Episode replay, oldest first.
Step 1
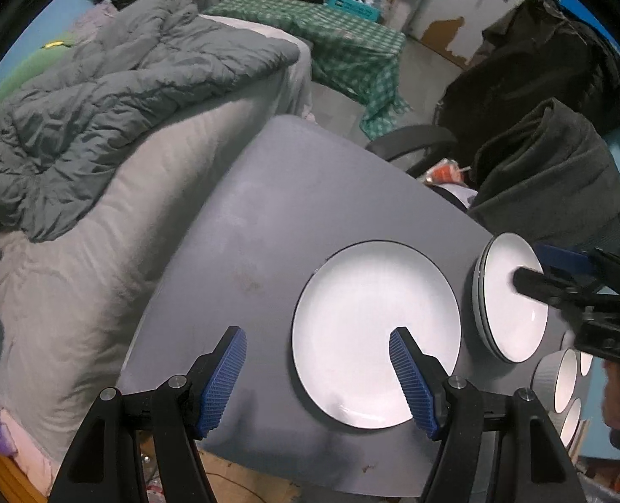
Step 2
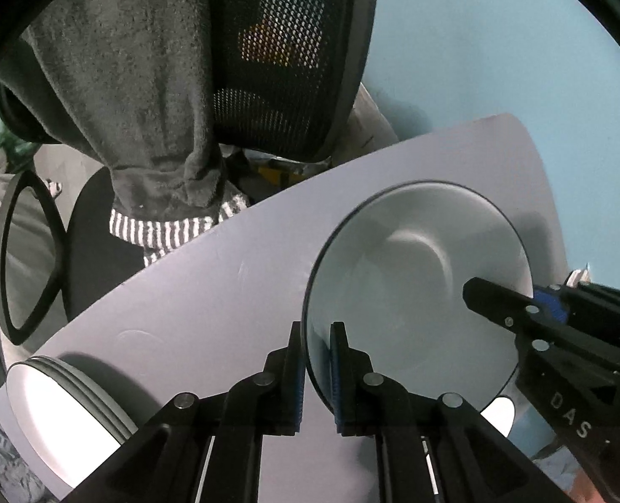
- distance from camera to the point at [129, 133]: 227 millimeters
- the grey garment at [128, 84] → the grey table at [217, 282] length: 215 millimeters
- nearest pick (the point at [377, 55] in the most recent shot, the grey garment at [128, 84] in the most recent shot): the grey garment at [128, 84] in the most recent shot
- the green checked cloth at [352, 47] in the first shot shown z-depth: 962 millimeters
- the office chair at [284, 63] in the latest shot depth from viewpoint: 165 millimeters
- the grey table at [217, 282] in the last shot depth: 147 millimeters
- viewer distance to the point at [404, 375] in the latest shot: 121 millimeters
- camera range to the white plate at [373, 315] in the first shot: 232 millimeters
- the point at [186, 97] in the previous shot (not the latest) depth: 472 millimeters
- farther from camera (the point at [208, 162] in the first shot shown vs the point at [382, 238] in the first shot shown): the point at [208, 162] in the first shot shown
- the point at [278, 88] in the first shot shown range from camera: 700 millimeters
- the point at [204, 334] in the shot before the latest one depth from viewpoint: 203 millimeters
